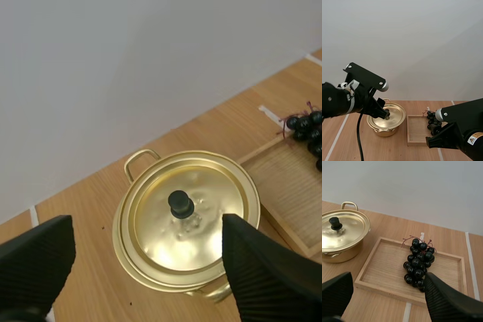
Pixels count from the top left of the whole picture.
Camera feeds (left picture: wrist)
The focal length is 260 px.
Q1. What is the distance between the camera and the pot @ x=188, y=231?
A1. 28.7 centimetres

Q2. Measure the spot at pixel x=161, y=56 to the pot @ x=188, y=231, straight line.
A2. 25.4 centimetres

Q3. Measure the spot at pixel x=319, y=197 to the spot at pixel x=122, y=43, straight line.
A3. 33.2 centimetres

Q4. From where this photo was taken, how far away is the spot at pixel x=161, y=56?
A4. 38.6 centimetres

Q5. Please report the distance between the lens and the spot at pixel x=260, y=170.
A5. 38.2 centimetres

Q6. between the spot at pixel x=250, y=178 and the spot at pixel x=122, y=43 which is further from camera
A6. the spot at pixel x=122, y=43

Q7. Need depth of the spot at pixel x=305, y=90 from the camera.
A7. 46.2 centimetres

